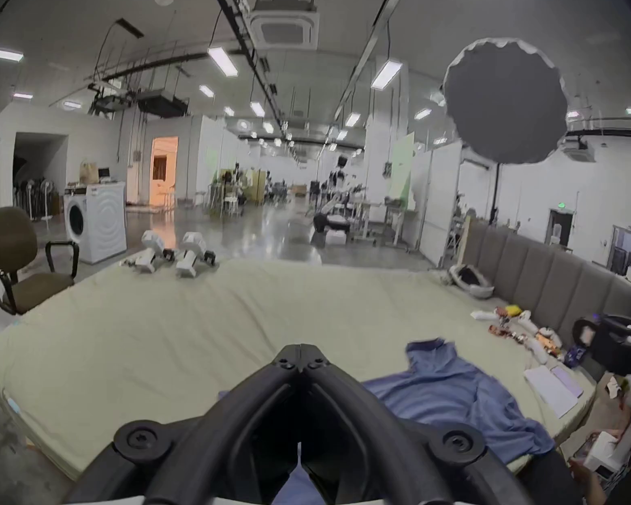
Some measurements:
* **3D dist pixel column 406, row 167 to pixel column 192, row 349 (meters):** 4.42
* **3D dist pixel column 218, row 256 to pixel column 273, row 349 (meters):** 0.79
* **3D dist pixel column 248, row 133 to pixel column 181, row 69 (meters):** 3.31
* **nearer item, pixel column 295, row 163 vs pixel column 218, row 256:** pixel column 218, row 256
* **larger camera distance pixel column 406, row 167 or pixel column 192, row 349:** pixel column 406, row 167
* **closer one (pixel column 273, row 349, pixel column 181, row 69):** pixel column 273, row 349
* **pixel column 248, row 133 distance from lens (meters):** 7.26
